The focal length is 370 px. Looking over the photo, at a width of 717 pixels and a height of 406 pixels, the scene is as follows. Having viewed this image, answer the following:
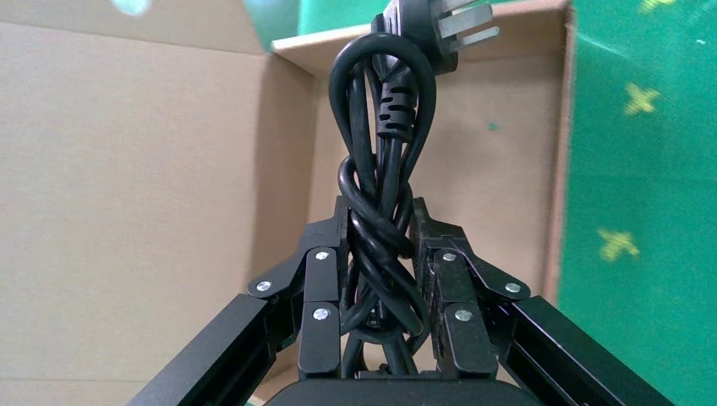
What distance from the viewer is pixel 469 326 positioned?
9.1 cm

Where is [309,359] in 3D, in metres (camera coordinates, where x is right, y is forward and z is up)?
(-0.011, 0.081, -0.034)

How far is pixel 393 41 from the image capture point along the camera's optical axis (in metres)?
0.125

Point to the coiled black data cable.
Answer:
(384,111)

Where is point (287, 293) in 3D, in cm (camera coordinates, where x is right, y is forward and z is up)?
(-2.1, 10.7, -2.5)

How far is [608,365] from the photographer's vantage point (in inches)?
3.25

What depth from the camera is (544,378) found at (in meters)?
0.095

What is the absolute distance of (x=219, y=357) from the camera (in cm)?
8.3

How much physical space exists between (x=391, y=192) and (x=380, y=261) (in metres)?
0.026

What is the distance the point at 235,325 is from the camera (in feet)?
0.302

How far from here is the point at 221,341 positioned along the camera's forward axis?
0.087 meters

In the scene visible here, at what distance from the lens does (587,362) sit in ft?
0.273
